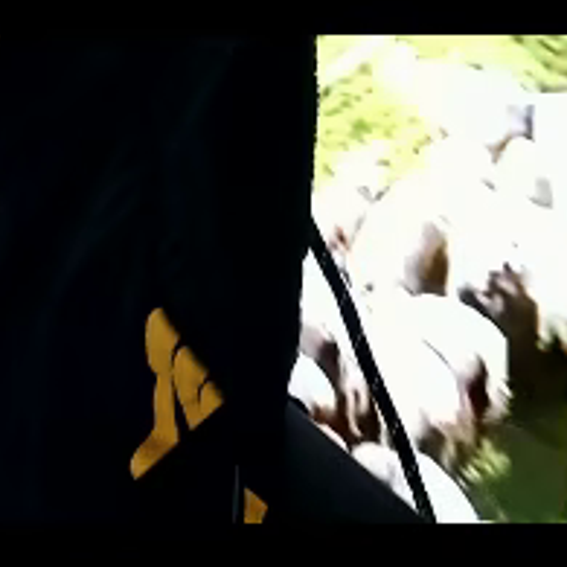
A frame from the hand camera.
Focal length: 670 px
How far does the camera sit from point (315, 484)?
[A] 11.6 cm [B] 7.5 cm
[A]
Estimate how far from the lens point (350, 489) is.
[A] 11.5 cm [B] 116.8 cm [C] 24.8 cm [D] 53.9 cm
[A]
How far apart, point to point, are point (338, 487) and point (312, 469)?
0.7 cm.
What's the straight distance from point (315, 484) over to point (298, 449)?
1.5 cm.
